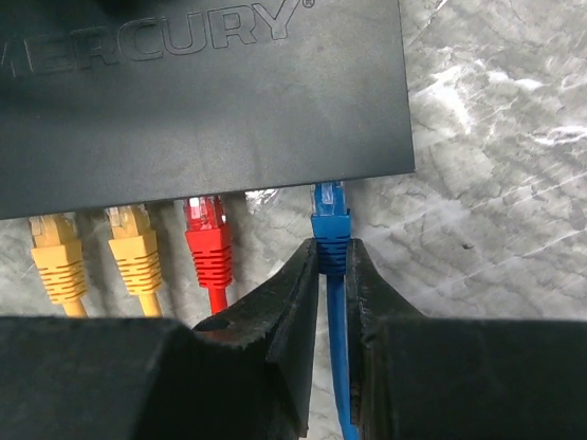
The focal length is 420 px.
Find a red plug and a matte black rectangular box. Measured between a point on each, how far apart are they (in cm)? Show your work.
Red plug: at (207, 235), depth ≈ 14.1 cm
Matte black rectangular box: at (180, 71), depth ≈ 12.7 cm
Gap across the image ≈ 5.2 cm
Depth gap = 14.1 - 12.7 = 1.4 cm
Distance = √(gap across the image² + depth gap²) = √(5.2² + 1.4²) = 5.4 cm
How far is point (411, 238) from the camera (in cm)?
15.5
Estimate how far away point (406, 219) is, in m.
0.15
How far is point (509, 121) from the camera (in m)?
0.15
